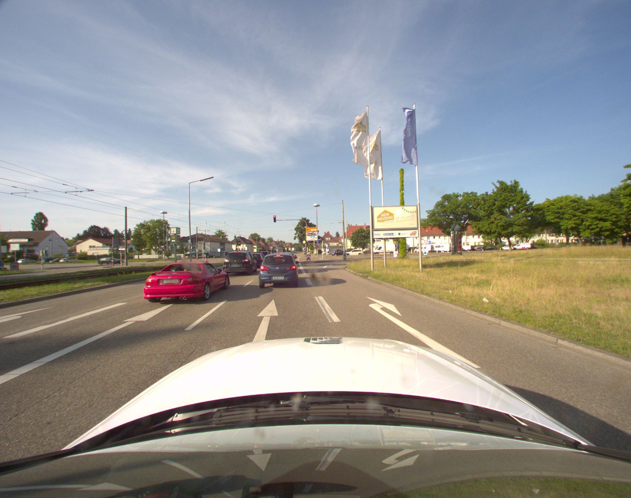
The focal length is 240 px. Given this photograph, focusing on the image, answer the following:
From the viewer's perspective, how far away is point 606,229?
115ft

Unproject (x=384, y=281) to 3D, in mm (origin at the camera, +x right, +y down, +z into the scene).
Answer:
(3057, 1586, 11198)

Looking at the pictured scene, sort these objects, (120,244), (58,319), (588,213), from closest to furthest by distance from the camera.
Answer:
(58,319) → (588,213) → (120,244)

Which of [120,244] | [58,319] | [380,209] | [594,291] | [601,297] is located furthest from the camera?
[120,244]

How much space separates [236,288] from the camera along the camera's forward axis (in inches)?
394

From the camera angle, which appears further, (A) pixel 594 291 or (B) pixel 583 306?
(A) pixel 594 291

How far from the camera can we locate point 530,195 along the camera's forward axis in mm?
34167

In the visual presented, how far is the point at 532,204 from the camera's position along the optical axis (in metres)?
34.5

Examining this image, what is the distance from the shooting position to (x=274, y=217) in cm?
3975

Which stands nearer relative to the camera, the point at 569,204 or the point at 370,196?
the point at 370,196

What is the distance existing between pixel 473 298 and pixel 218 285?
8.48 metres

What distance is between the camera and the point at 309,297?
26.4ft

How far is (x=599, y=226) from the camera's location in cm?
3553

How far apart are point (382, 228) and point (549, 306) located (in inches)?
411

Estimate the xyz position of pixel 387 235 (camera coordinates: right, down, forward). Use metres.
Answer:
(4.53, -0.81, 15.79)

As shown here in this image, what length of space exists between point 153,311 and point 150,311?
5cm

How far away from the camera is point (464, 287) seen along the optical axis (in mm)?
9264

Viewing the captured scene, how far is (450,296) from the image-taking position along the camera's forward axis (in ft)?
24.0

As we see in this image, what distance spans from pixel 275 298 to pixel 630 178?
4503 centimetres

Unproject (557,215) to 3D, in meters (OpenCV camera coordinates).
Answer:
(37.90, -5.12, 37.70)

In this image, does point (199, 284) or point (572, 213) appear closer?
point (199, 284)

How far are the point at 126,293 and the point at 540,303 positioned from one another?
13.5m

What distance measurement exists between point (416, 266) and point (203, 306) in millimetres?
16665
